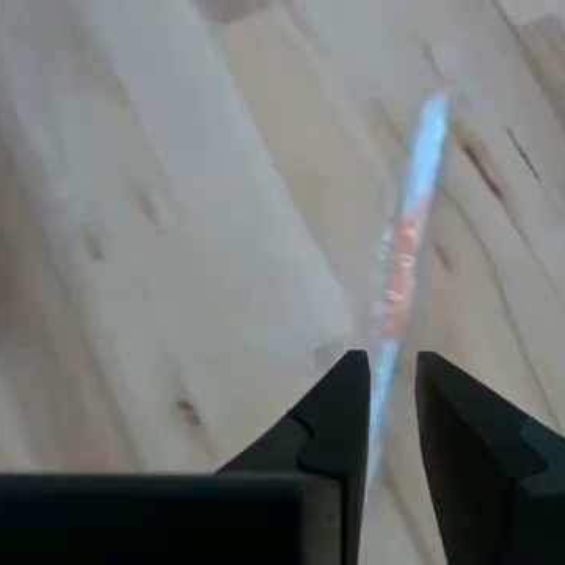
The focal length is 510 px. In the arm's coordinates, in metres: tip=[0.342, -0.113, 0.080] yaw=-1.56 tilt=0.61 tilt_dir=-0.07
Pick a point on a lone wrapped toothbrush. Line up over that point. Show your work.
Lone wrapped toothbrush: pixel (400, 258)
Going straight down, the gripper lands at: (355, 391)
Error right in the picture ≈ 0.019 m
Error up in the picture ≈ 0.054 m
Picture right, in the arm's axes = (cos(yaw), sin(yaw)) = (cos(-1.56), sin(-1.56)) = (0.011, -1.000)
Picture up, in the arm's axes = (-sin(yaw), cos(yaw)) = (1.000, 0.011)
Move = error right × picture right + error up × picture up = 0.019 × (0.011, -1.000) + 0.054 × (1.000, 0.011) = (0.054, -0.018) m
Target = tip + move = (0.342, -0.113) + (0.054, -0.018) = (0.396, -0.131) m
Length of the move = √(0.054² + (-0.018)²) = 0.057 m
Already lined up (within 0.02 m)? 0.057 ≥ 0.02, so no
